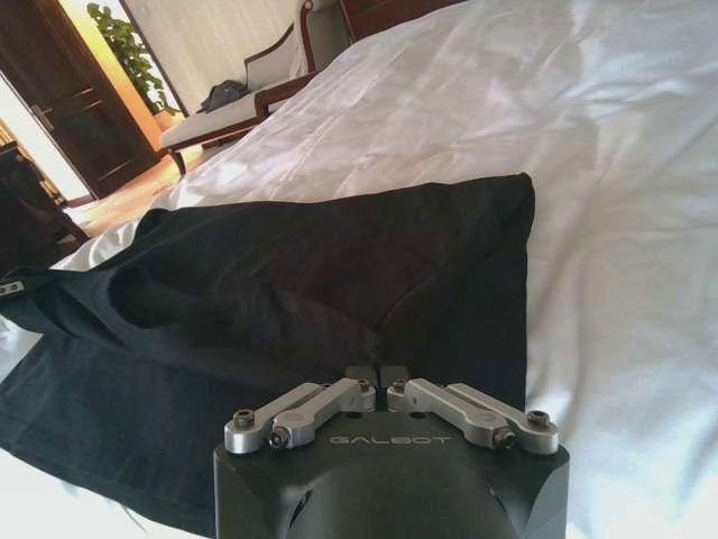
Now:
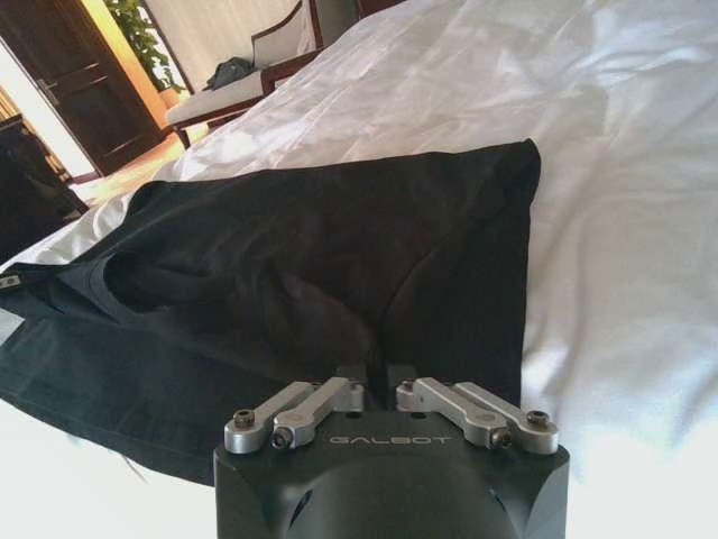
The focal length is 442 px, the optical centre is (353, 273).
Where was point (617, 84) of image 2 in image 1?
[607, 116]
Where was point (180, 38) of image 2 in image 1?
[173, 62]
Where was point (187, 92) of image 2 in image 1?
[182, 114]
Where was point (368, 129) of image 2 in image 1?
[363, 159]
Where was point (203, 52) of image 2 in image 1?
[197, 75]
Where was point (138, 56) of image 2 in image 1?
[132, 81]
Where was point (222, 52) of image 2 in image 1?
[216, 75]
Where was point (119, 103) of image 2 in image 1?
[114, 127]
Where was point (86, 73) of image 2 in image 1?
[81, 98]
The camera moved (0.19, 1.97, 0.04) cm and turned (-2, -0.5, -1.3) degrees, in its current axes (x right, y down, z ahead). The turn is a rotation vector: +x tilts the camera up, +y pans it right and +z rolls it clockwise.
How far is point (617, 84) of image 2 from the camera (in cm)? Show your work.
In image 1: (607, 116)
Lens distortion: small
With the camera's turn undone = (607, 116) rotated by (2, 0.5, 1.3) degrees = (619, 104)
Parallax in y = 104 - 84 = 20 px
Pixels from centre = 104 - 273 = -169 px
Depth = (focal length · move down - pixels from centre · move ahead) / parallax = (442 · 1.97 - (-169) · 0.04) / 20 = (870.74 - (-6.76)) / 20 = 877.5 / 20 = 43.9 cm
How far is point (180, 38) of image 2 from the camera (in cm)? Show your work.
In image 1: (173, 62)
Lens distortion: small
With the camera's turn undone = (173, 62) rotated by (2, 0.5, 1.3) degrees = (179, 39)
Parallax in x = 179 - 180 = -1 px, too small to triangulate
Depth by eye ≈ 406.3 cm
